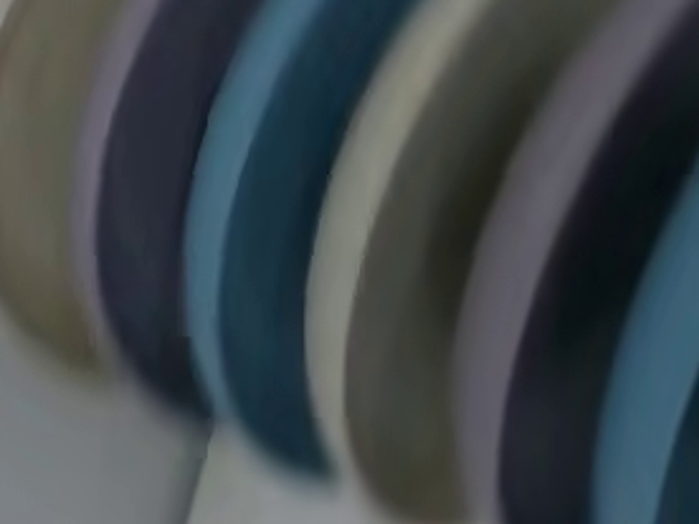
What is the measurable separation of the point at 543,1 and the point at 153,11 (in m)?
0.085

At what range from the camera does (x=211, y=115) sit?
1.125ft

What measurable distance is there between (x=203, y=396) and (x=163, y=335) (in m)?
0.019

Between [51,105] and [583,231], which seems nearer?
[583,231]

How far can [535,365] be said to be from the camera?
0.306 meters

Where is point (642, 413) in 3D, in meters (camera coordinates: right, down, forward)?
(0.056, 0.030, 0.296)

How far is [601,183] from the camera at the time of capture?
30.0cm

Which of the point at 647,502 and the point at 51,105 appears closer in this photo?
the point at 647,502

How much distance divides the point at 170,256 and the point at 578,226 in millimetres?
105

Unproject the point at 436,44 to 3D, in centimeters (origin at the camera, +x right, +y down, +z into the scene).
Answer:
(1.8, -4.5, 31.7)

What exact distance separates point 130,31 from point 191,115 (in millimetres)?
22

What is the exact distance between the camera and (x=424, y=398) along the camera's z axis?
344mm

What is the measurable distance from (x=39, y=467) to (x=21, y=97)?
188mm

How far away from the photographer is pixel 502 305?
0.997 feet

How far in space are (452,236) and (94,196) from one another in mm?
80

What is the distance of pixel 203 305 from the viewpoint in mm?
342

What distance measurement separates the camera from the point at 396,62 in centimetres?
32.5

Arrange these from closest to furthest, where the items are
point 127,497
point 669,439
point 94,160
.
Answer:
point 669,439
point 94,160
point 127,497

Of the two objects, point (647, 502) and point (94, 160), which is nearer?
point (647, 502)

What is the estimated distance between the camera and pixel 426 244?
0.327 meters

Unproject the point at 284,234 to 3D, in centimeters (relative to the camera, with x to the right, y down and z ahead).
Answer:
(-1.4, -0.6, 33.9)

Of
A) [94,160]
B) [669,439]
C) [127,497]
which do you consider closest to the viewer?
[669,439]

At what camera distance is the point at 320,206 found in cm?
34.1
